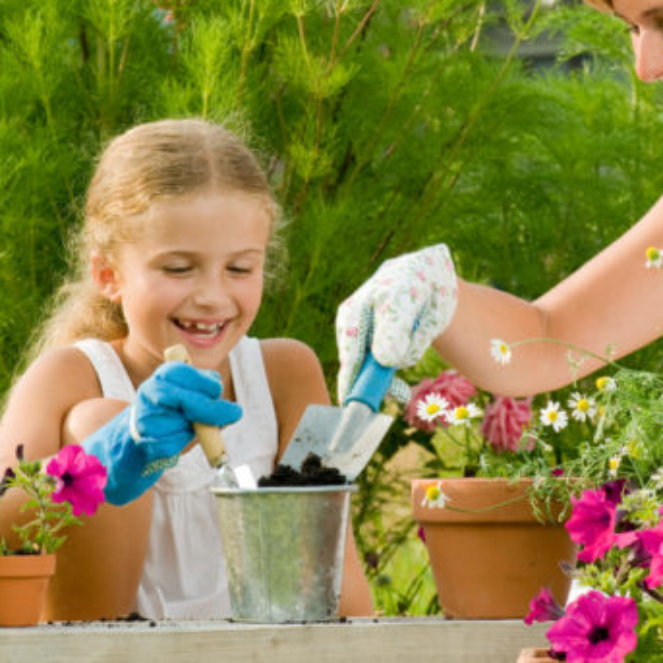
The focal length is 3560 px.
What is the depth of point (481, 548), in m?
3.484
